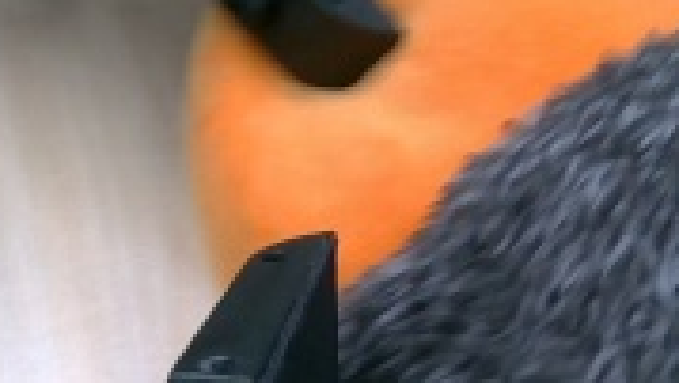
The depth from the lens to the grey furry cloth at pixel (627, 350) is 10 cm.
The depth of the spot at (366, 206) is 13 cm.
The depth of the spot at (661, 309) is 9 cm.
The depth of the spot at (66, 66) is 26 cm.
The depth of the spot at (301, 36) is 14 cm.
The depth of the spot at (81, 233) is 22 cm.
